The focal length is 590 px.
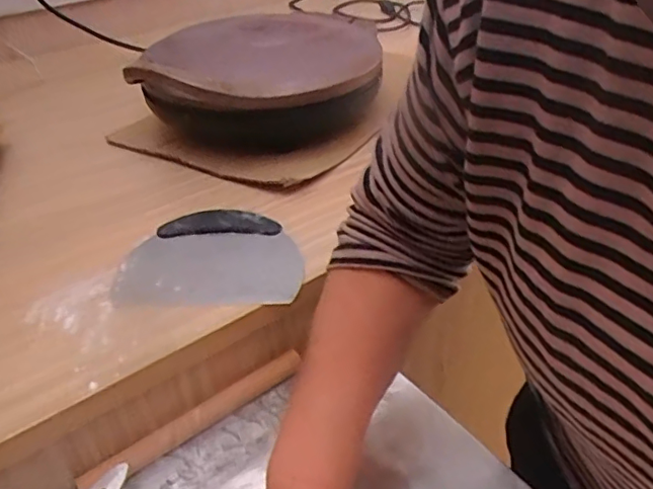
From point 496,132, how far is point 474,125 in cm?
1.1

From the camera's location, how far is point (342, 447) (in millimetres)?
375

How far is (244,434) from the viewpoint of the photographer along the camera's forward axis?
48.7cm

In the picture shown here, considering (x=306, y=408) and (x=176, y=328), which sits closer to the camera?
(x=306, y=408)

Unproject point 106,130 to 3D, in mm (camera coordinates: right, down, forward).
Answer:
(-291, -152, 785)

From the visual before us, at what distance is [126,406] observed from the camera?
1.436 ft

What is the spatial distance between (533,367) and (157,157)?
0.49m

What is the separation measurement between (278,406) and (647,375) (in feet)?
1.07

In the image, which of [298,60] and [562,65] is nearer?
[562,65]

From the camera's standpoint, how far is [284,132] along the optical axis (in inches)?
25.31

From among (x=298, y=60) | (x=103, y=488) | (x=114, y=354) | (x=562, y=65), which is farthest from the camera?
(x=298, y=60)

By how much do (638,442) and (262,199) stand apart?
41.8 cm

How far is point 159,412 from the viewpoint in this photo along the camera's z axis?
47.0 centimetres

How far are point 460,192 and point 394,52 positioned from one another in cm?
75.7

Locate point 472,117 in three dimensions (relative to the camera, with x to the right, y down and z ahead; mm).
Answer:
(71, -62, 283)

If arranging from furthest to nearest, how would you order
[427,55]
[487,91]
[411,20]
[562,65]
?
[411,20] → [427,55] → [487,91] → [562,65]

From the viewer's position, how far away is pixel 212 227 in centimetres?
55.4

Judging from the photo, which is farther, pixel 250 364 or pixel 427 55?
pixel 250 364

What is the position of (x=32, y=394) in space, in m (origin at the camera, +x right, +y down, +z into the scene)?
(-0.204, 0.104, 0.415)

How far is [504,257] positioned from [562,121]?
9.0 cm

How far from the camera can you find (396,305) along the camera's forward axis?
1.349 ft

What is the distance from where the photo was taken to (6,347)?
0.45 m

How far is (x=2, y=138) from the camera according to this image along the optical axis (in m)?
0.72
